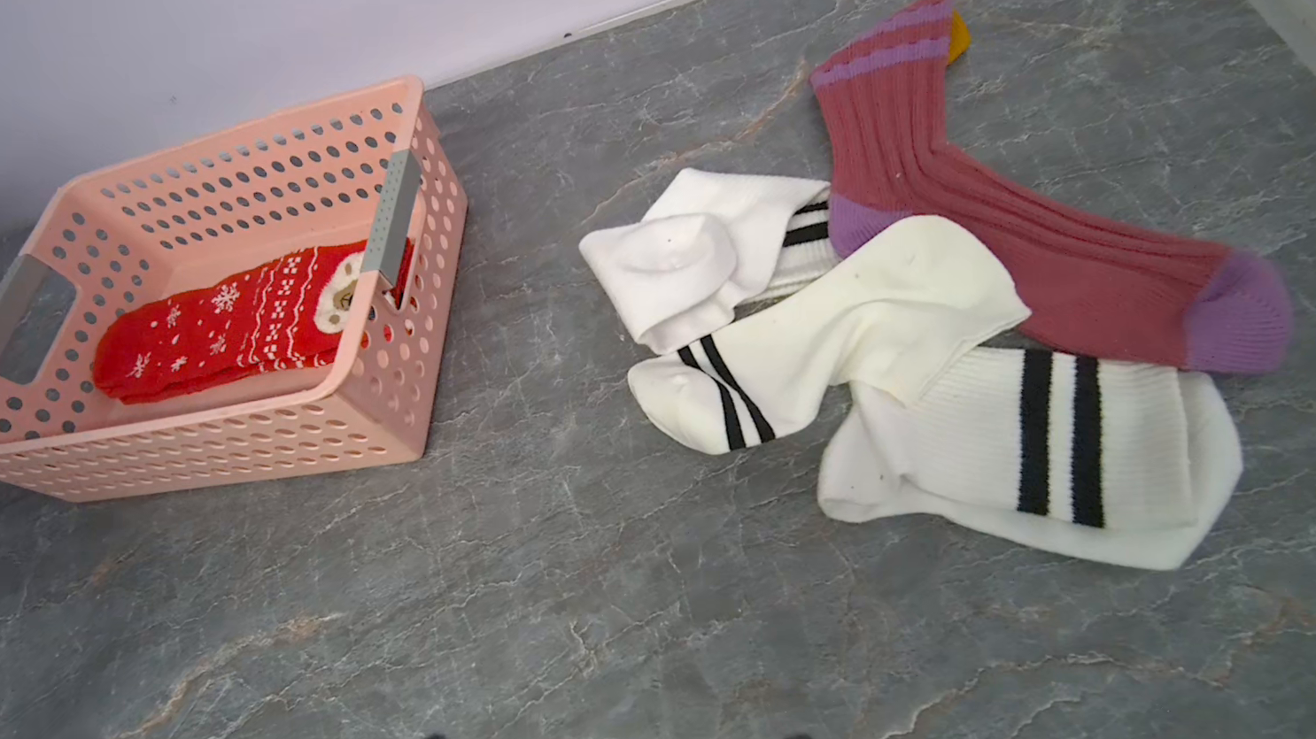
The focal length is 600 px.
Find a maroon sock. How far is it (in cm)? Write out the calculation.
Location: (1046, 258)
Edges: (822, 64), (1184, 368)
Size in the image = sqrt((1184 - 822)^2 + (368 - 64)^2) = 473 px
Physical size ≈ 23.8 cm
Depth = focal length * physical size / size in the image = 600 * 23.8 / 473 = 30.2 cm
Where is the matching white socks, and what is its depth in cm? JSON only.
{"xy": [906, 381], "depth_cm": 25.8}
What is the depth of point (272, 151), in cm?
39.4
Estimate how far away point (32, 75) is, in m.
0.517
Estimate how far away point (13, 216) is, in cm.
63.3
